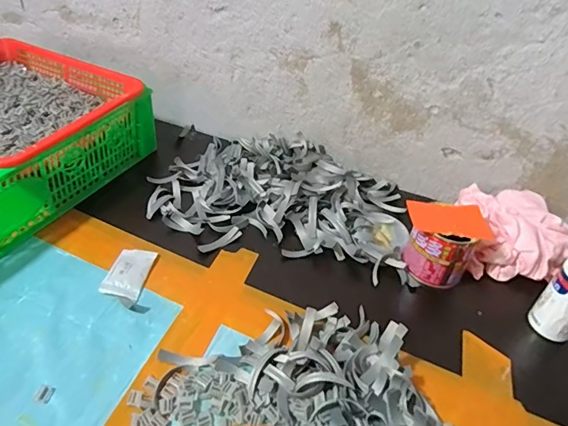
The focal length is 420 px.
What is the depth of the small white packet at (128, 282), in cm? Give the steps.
Endpoints: (151, 251), (126, 307)
Physical span ≈ 6.5 cm
Apparent span = sqrt((151 - 126)^2 + (307 - 251)^2) = 61 px
Distance from the camera = focal length * physical span / apparent span = 420 * 6.5 / 61 = 44.8 cm
